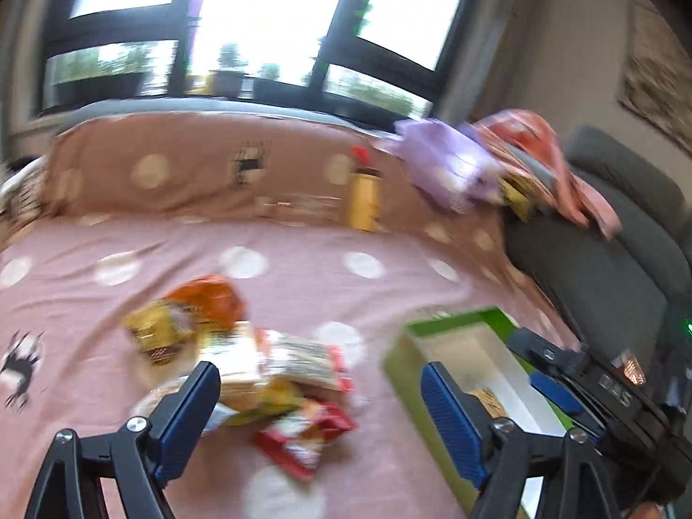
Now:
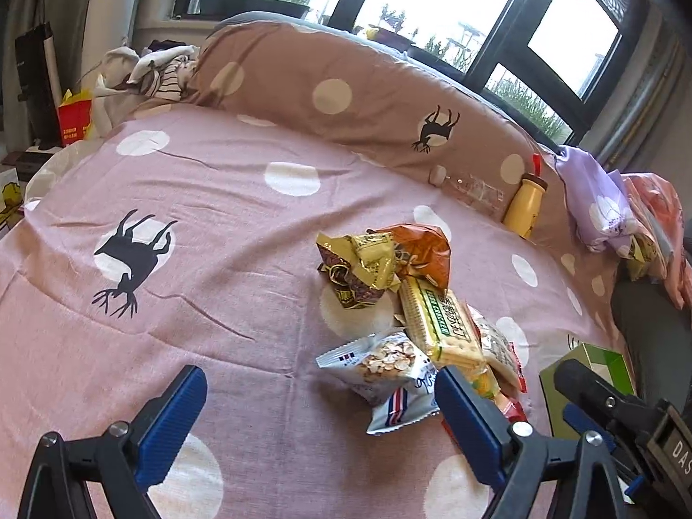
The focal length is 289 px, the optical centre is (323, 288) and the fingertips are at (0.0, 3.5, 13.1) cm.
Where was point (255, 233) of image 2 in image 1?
[89, 327]
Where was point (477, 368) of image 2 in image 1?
[255, 388]
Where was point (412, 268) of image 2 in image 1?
[202, 317]
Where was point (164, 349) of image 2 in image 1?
[47, 425]
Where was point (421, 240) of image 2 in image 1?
[202, 292]
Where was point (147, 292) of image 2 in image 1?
[33, 390]
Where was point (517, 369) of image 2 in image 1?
[334, 372]
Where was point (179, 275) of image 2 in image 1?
[48, 373]
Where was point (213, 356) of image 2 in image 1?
[75, 423]
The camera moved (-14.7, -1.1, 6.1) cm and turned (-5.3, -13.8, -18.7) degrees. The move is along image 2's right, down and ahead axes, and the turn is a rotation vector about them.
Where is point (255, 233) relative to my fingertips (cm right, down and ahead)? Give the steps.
In image 1: (89, 327)
Lens distortion: too large to triangulate
Depth: about 26.1 cm
Right of the camera: about -6.4 cm
Down from the camera: about -5.1 cm
Offset = (right, down, depth) - fingertips = (-6.4, -5.1, 26.1) - (0.0, 3.5, 13.1) = (-6.4, -8.6, 13.0) cm
Would closing now pinch that exact spot? no
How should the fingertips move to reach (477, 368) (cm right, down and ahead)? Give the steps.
In image 1: (255, 388)
Lens distortion: too large to triangulate
Depth: about 20.1 cm
Right of the camera: about 12.3 cm
Down from the camera: about 6.4 cm
Offset = (right, down, depth) - fingertips = (12.3, 6.4, 20.1) - (0.0, 3.5, 13.1) = (12.3, 2.9, 7.0) cm
Would closing now pinch that exact spot? no
